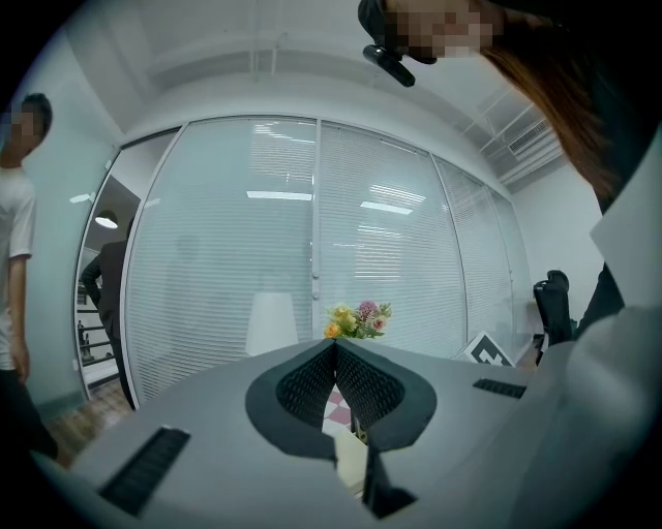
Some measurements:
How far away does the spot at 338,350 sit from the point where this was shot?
About 9.6 cm.
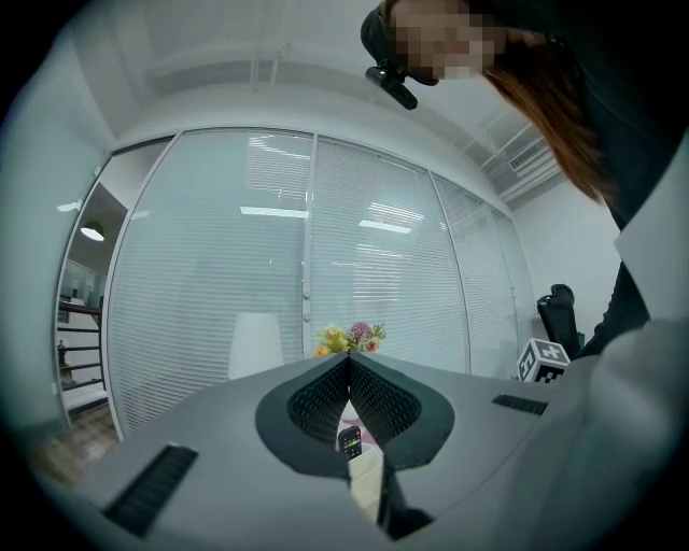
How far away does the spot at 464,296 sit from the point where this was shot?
About 103.9 cm.
